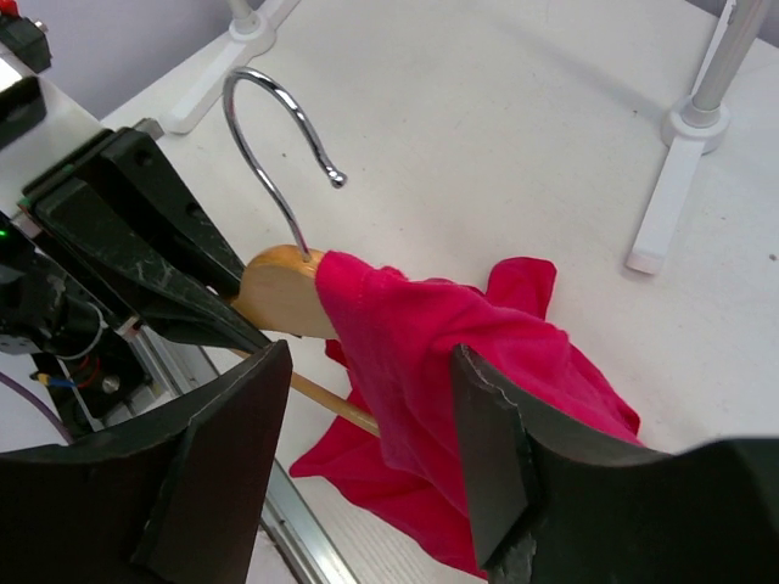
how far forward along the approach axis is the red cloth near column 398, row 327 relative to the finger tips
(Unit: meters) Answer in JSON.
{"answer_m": 0.006}

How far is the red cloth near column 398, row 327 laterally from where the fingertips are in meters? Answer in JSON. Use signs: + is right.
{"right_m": 0.009}

